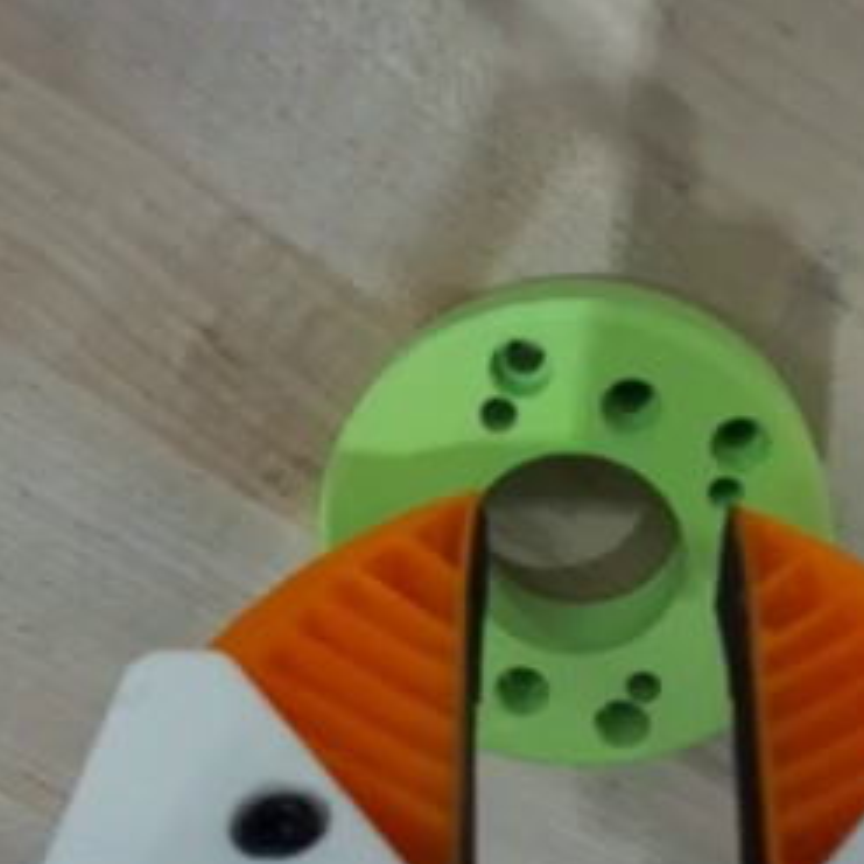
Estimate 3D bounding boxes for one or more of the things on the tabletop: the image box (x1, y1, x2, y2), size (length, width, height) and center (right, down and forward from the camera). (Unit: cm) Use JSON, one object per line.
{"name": "green round disc", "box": [322, 280, 829, 763], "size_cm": [8.7, 7.7, 2.3], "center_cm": [3.0, 1.3, 22.5]}

